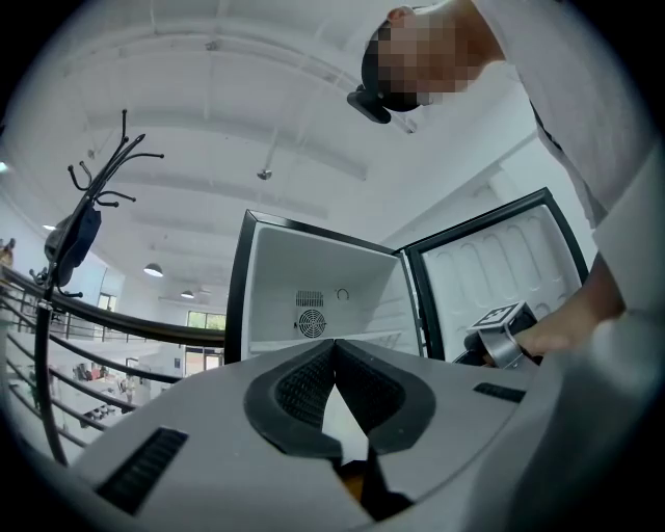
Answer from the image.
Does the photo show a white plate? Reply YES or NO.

NO

